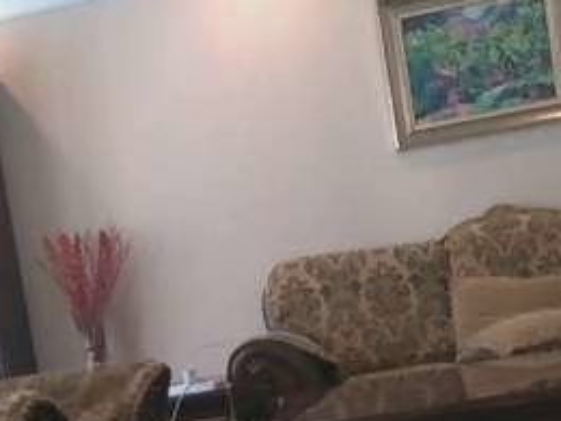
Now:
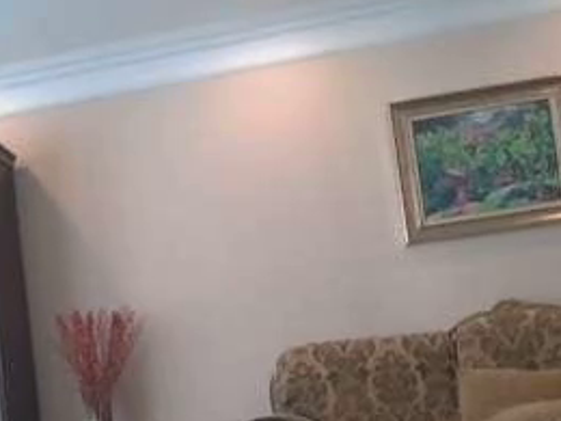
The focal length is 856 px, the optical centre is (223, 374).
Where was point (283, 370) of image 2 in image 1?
[275, 285]
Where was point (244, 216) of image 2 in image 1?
[230, 126]
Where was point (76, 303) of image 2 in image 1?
[61, 222]
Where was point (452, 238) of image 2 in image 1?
[443, 142]
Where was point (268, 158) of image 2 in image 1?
[252, 63]
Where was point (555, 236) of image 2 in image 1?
[549, 136]
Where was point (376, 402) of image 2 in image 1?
[369, 316]
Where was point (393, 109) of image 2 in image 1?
[381, 6]
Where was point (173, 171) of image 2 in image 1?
[154, 81]
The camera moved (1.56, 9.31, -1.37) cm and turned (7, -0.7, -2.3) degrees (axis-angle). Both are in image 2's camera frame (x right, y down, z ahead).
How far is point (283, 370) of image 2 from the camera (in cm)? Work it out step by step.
In image 1: (275, 285)
Lens distortion: small
With the camera's turn undone = (275, 285) rotated by (-7, 0.7, 2.3) degrees = (287, 392)
Shift in y = 392 - 370 = 22 px
Pixels from centre = 392 - 374 = 18 px
Depth = (focal length * move down - pixels from centre * move ahead) / shift = (856 * 9.31 - 18 * (-1.37)) / 22 = (7969.36 - (-24.66)) / 22 = 7994.02 / 22 = 363.4 cm
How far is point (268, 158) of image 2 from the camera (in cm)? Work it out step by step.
In image 1: (252, 63)
Lens distortion: small
With the camera's turn undone = (252, 63) rotated by (-7, 0.7, 2.3) degrees = (271, 178)
Shift in y = 178 - 158 = 20 px
Pixels from centre = 178 - 374 = -196 px
Depth = (focal length * move down - pixels from centre * move ahead) / shift = (856 * 9.31 - (-196) * (-1.37)) / 20 = (7969.36 - 268.52) / 20 = 7700.84 / 20 = 385.0 cm
